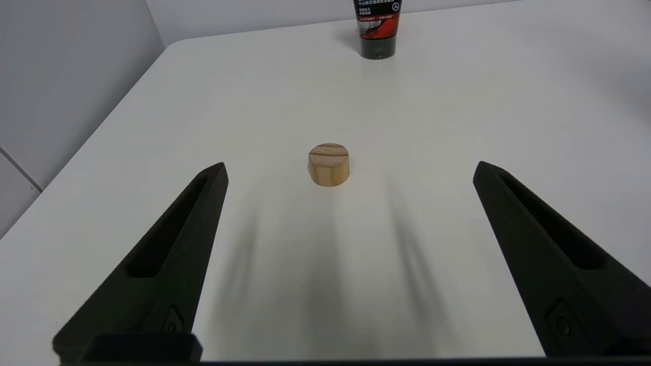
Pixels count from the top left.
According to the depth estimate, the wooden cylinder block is 25.0 centimeters from the camera.
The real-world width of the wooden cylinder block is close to 3.0 centimeters.
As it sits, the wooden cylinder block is 2.3 centimeters tall.
